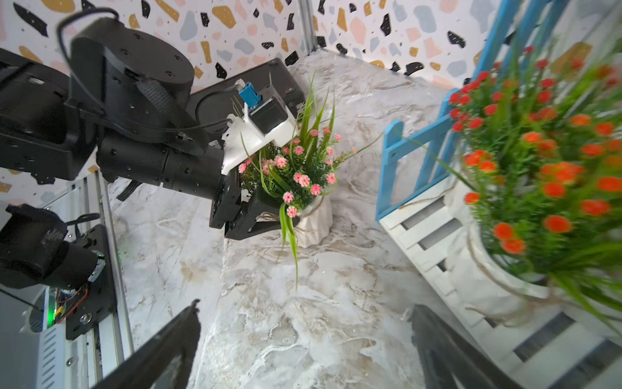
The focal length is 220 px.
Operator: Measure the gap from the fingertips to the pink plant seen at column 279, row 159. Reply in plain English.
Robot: From the fingertips, the distance to the pink plant seen at column 279, row 159 comes to 16.0cm.
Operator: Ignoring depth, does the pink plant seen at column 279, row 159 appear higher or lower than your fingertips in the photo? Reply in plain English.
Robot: In the photo, the pink plant seen at column 279, row 159 appears higher than the fingertips.
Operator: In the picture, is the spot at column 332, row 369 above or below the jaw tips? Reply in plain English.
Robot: In the picture, the spot at column 332, row 369 is below the jaw tips.
